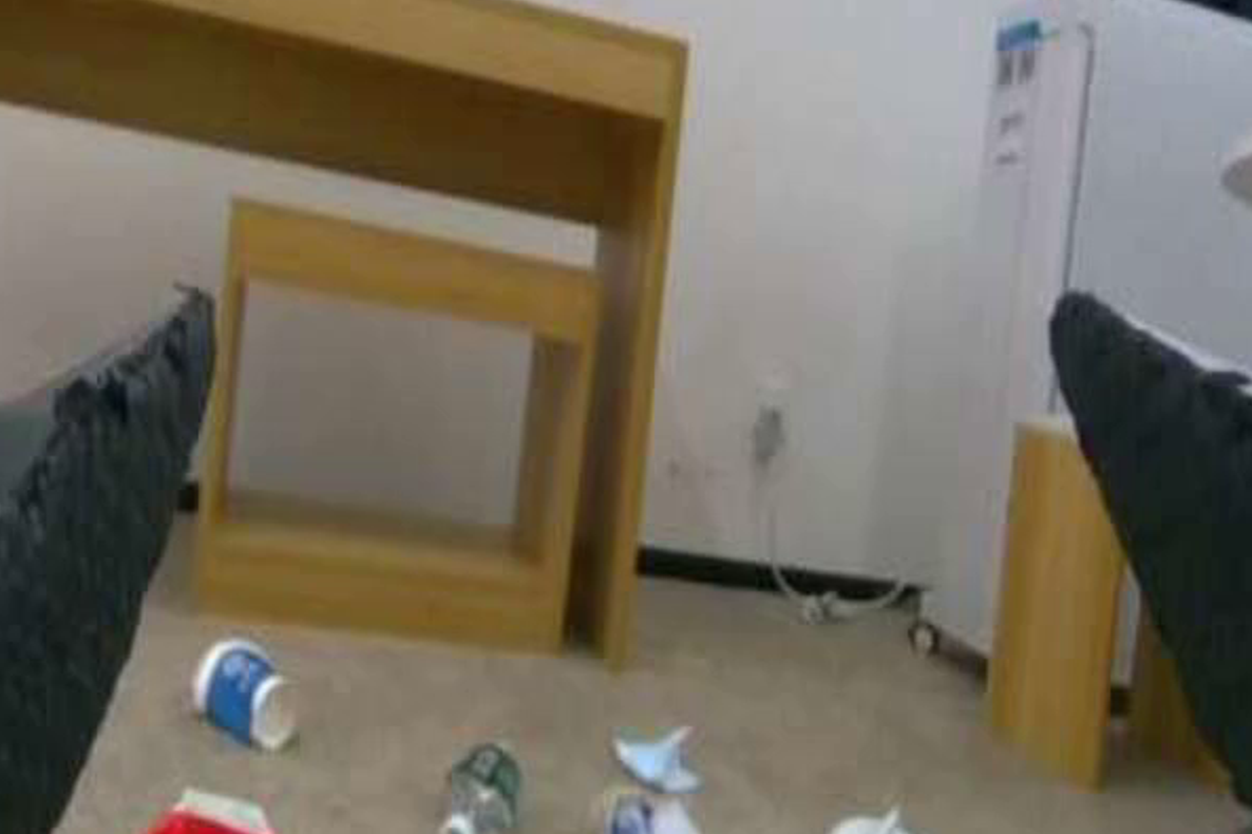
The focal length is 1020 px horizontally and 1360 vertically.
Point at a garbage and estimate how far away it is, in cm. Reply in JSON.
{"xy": [239, 693], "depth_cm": 119.9}
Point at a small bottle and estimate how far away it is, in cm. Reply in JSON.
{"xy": [486, 778], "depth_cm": 111.6}
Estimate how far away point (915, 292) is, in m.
2.552
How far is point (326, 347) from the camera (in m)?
2.243
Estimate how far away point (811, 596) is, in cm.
237.3
